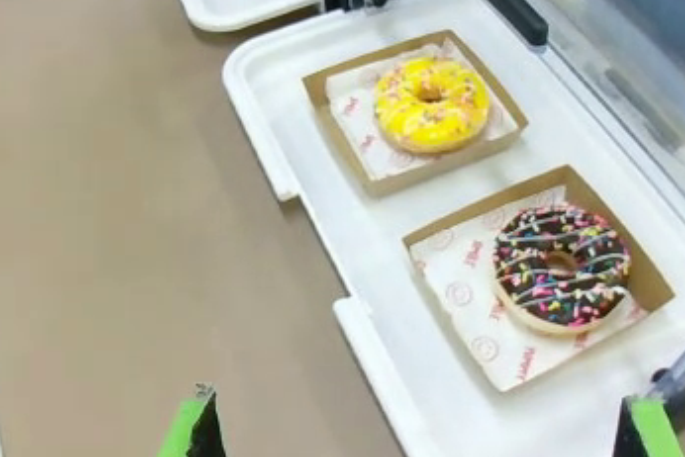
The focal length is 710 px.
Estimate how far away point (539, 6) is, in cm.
37.5
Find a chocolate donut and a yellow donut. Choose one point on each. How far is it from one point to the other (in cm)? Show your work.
Chocolate donut: at (561, 260), depth ≈ 45.9 cm
Yellow donut: at (432, 101), depth ≈ 56.2 cm
Difference in the image plane ≈ 14.2 cm
Depth difference = 56.2 − 45.9 = 10.3 cm
Straight-line distance = √(difference in the image plane² + depth difference²) = √(14.2² + 10.3²) = 17.5 cm
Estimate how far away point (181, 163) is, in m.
0.575
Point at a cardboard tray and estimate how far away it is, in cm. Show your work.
Pixel: (432, 167)
Edges: (331, 141), (496, 78)
Span in the image = √((496 − 331)² + (141 − 78)²) = 177 px
Actual span ≈ 14.5 cm
Distance = focal length × actual span / span in the image = 710 × 14.5 / 177 = 58.2 cm
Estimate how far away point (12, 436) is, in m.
0.442
